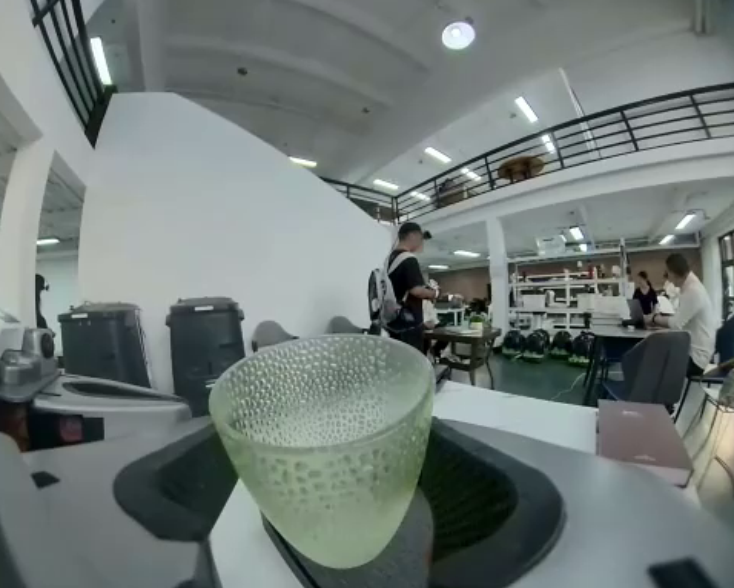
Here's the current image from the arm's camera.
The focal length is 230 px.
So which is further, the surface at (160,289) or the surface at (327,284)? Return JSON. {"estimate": "surface at (327,284)"}
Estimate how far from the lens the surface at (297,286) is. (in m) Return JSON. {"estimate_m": 2.58}
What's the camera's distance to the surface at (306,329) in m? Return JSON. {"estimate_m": 2.62}
